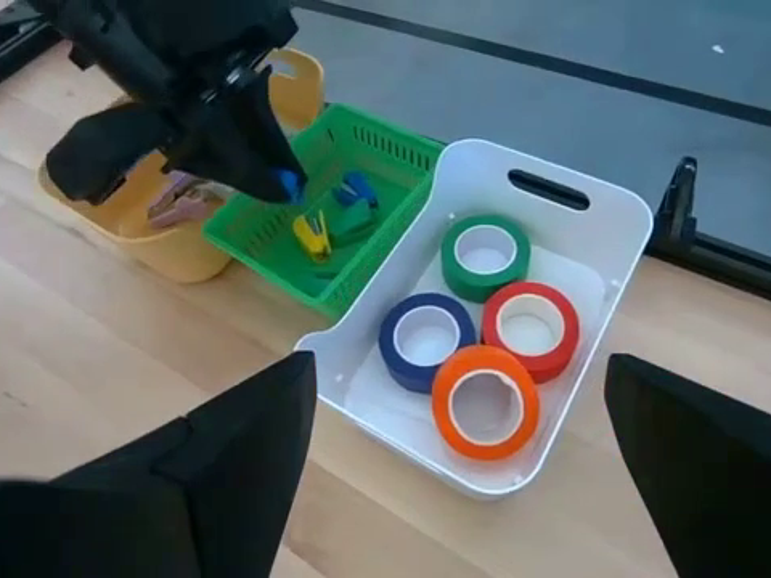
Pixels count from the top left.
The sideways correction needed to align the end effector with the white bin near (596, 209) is 10 cm to the right.
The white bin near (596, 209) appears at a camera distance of 33 cm.
